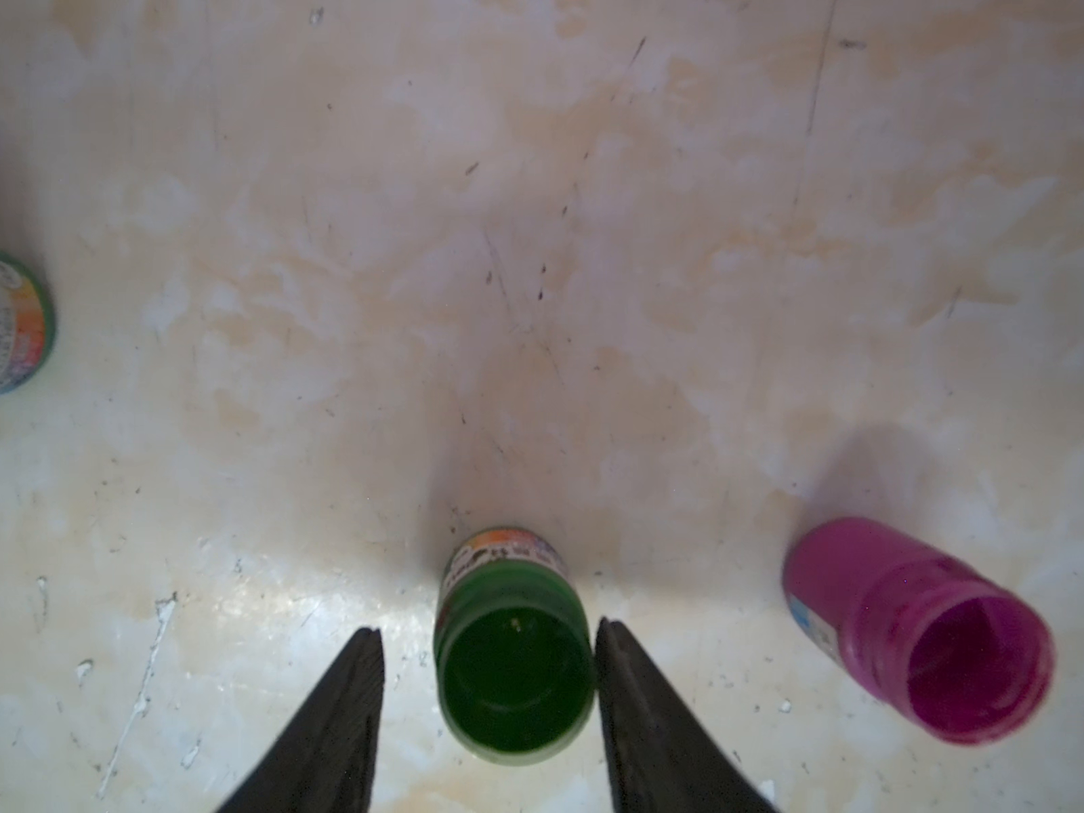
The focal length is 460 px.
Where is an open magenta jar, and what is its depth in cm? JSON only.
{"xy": [914, 635], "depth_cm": 8.7}
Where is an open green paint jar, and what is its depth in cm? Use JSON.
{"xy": [514, 662], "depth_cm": 9.1}
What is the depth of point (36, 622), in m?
0.12
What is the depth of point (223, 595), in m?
0.12
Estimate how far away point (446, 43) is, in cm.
10.3
